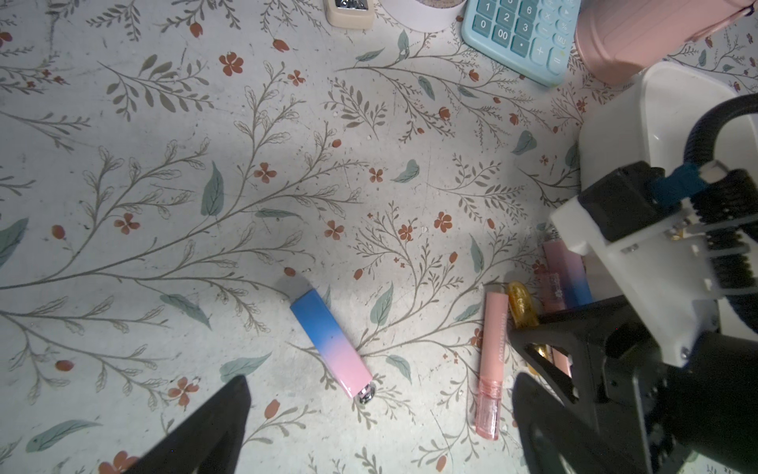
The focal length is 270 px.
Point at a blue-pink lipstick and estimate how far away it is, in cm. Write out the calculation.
Position in the image: (330, 342)
Opposite edges: (300, 296), (368, 401)
Size in pixels = √((368 - 300)² + (401 - 296)²) = 125 px
True size ≈ 8.0 cm
Depth = focal length × true size / size in pixels = 270 × 8.0 / 125 = 17.3 cm
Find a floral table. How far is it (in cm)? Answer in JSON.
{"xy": [102, 172], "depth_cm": 16.4}
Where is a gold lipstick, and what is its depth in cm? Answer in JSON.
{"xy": [519, 303], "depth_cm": 21.9}
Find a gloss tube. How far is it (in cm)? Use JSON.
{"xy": [492, 365], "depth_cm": 20.8}
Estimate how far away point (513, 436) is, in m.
0.220
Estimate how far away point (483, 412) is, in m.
0.207
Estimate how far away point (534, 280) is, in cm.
24.4
